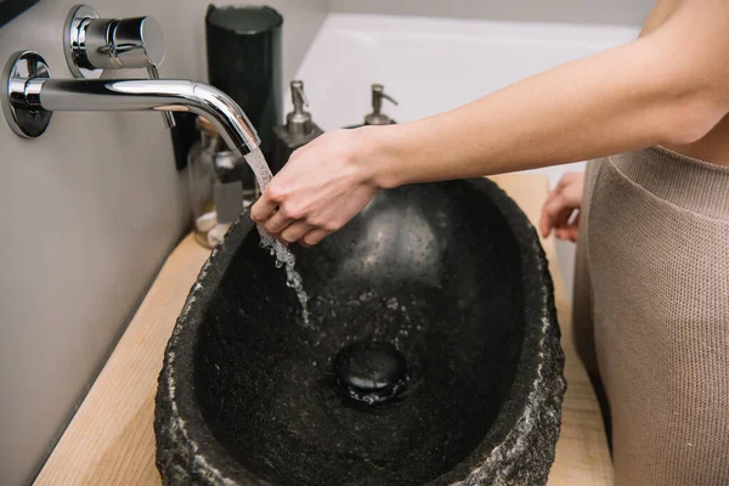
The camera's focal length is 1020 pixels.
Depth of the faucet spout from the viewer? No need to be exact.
32 inches
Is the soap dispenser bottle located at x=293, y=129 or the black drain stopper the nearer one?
the black drain stopper
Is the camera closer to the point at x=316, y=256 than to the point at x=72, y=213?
no
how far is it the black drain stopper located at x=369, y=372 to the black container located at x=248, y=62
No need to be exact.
15 inches
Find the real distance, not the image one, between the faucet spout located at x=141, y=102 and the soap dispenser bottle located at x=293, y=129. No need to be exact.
14 inches
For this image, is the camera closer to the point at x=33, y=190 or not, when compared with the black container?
yes
